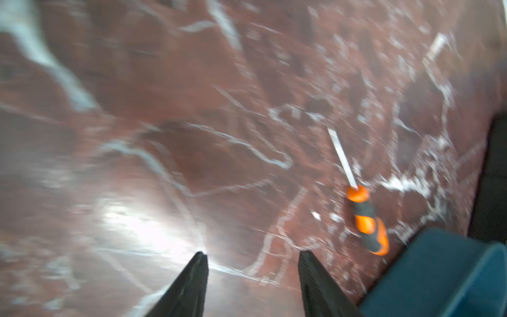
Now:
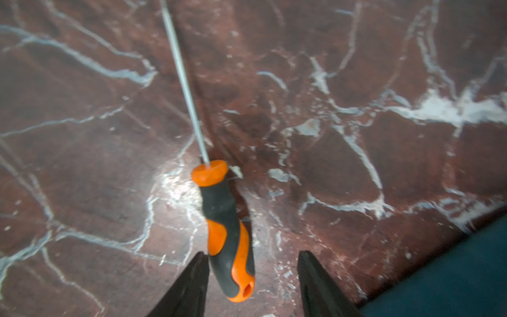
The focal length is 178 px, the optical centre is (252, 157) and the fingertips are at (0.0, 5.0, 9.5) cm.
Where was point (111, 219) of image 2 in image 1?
[241, 253]
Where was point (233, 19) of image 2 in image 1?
[328, 140]
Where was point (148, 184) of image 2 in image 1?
[269, 226]
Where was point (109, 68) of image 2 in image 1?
[269, 158]
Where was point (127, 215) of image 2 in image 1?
[251, 249]
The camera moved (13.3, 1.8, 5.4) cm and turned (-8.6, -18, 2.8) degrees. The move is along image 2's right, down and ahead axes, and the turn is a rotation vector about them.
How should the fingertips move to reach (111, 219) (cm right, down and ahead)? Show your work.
In image 1: (241, 253)
Lens distortion: small
Corrected for the turn = (241, 253) rotated by (8.6, 18, -2.8) degrees = (301, 222)
Shift in x = 301 - 111 = 190 px
Pixels from centre = 301 - 252 = 49 px
Depth = (focal length * move right - pixels from centre * move ahead) / shift = (178 * 13.3 - 49 * 5.4) / 190 = (2367.4 - 264.6) / 190 = 2102.8 / 190 = 11.1 cm
Right of the camera ~ -8.9 cm
Down from the camera ~ 3.6 cm
From the fingertips = (right, down, depth) - fingertips = (-8.9, 3.6, 11.1) - (0.0, 5.0, 9.5) = (-8.9, -1.4, 1.6) cm
Between the fingers? no
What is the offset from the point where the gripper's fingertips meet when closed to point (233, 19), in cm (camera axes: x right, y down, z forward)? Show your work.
In image 1: (328, 140)
Lens distortion: small
Corrected for the turn = (328, 140) rotated by (8.6, 18, -2.8) degrees = (410, 99)
Shift in x = 410 - 233 = 177 px
Pixels from centre = 410 - 252 = 158 px
Depth = (focal length * move right - pixels from centre * move ahead) / shift = (178 * 13.3 - 158 * 5.4) / 177 = (2367.4 - 853.2) / 177 = 1514.2 / 177 = 8.6 cm
Right of the camera ~ -1.0 cm
Down from the camera ~ -6.3 cm
From the fingertips = (right, down, depth) - fingertips = (-1.0, -6.3, 8.6) - (0.0, 5.0, 9.5) = (-1.0, -11.3, -0.9) cm
Between the fingers? no
